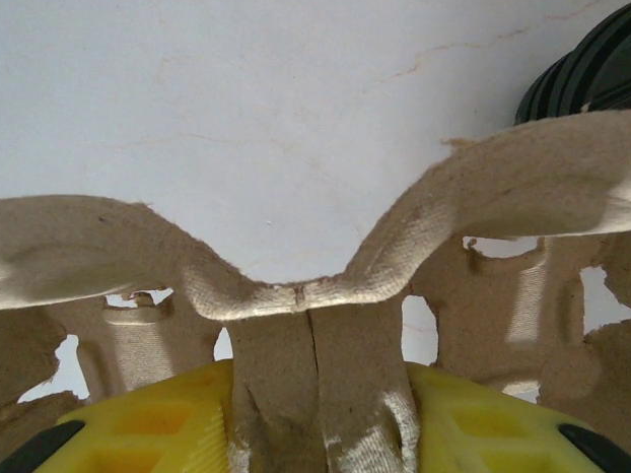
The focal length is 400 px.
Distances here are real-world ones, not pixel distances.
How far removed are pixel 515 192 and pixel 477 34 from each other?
0.20 metres

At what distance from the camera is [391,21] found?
0.744 feet

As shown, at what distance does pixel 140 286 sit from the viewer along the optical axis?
0.287 ft

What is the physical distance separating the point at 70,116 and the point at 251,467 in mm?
243

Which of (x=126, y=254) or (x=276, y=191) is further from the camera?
(x=276, y=191)

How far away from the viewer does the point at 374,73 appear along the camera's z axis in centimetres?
22.9

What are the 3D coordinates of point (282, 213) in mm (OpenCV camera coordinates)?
(-20, -13, 237)

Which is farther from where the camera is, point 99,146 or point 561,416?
point 99,146

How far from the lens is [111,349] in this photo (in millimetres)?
99

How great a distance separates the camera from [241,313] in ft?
0.21

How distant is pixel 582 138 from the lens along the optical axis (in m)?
0.06

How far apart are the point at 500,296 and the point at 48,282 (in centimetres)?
9.4

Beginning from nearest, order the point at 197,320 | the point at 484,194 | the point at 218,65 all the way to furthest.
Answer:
the point at 484,194, the point at 197,320, the point at 218,65

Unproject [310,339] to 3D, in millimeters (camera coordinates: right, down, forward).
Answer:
(-1, 18, 68)

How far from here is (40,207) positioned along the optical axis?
0.06 meters

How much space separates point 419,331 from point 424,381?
168 millimetres

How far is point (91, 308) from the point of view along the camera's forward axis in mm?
96

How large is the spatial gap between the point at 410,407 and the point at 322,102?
0.20 m

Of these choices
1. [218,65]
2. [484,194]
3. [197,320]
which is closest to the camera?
[484,194]

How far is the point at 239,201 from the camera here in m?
0.24

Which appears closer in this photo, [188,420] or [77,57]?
[188,420]

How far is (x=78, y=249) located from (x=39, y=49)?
24.0cm

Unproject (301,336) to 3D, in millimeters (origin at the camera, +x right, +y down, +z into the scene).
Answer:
(-2, 17, 68)
